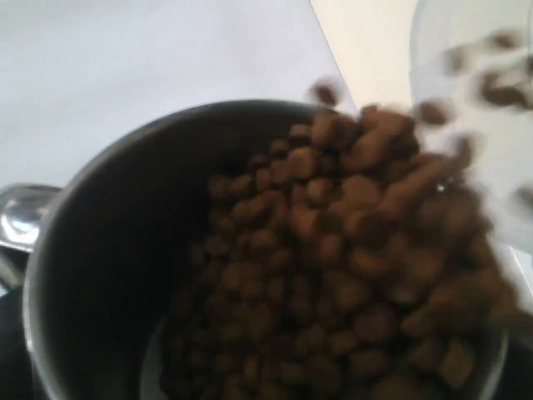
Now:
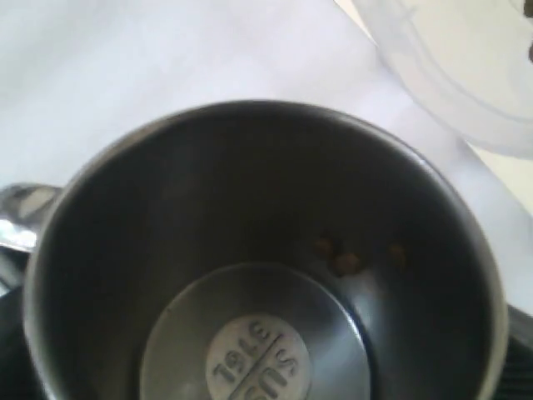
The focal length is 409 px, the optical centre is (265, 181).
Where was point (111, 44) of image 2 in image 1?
[116, 23]
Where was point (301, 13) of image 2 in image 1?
[306, 66]
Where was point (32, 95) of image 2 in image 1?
[15, 39]
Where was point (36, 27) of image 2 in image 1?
out of view
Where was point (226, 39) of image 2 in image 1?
[230, 62]
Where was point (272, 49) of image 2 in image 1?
[270, 87]
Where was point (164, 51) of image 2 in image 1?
[167, 49]
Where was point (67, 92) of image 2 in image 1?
[53, 51]
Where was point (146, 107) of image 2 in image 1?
[128, 95]
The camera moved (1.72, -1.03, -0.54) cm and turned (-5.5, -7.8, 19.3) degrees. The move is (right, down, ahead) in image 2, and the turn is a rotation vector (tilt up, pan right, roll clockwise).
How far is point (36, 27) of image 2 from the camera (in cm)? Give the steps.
In image 1: out of view, so can't triangulate
Depth by eye ~ 49.8 cm
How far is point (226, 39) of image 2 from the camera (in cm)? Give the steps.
In image 1: (230, 62)
Lens distortion: small
With the camera's turn undone = (230, 62) rotated by (5.5, 7.8, -19.3) degrees = (240, 30)
Shift in x = 240 - 226 = 14 px
Pixels from centre = 240 - 265 = -25 px
Depth = (focal length * move right - pixels from centre * move ahead) / shift = (409 * 1.72 - (-25) * (-0.54)) / 14 = (703.48 - 13.5) / 14 = 689.98 / 14 = 49.3 cm
